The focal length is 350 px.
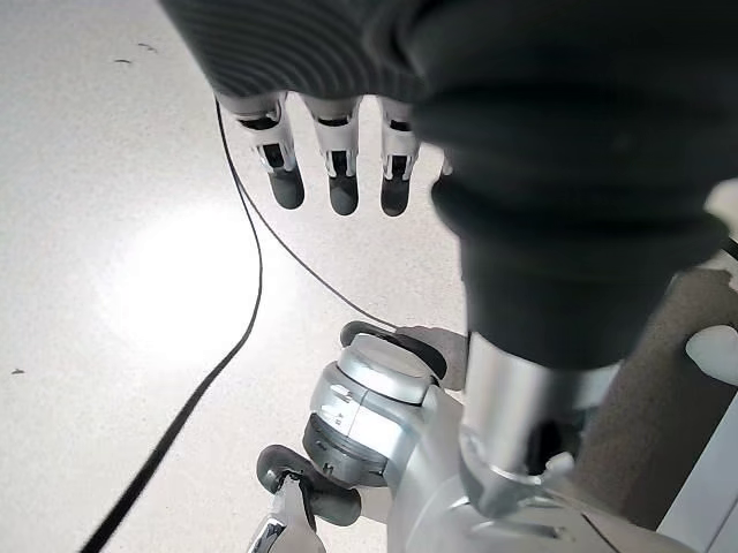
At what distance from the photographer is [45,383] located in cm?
65.2

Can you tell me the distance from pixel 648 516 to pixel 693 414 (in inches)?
8.46

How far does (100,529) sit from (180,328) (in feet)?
1.299

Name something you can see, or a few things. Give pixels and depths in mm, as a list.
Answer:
- pale floor [127, 254]: 662 mm

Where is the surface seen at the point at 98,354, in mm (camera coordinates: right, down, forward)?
(-489, 96, 652)

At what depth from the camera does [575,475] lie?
682 millimetres

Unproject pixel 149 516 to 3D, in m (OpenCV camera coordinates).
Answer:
(-0.392, 0.392, 0.644)

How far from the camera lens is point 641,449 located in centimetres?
67.7

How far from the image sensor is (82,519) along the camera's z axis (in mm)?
644

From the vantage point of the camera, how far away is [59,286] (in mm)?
657

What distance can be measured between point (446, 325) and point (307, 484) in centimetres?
37.6

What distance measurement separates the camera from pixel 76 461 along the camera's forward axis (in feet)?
2.125

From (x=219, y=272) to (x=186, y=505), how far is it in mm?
430

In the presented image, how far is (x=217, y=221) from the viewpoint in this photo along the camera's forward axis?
0.671 meters

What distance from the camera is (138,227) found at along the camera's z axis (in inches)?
26.22
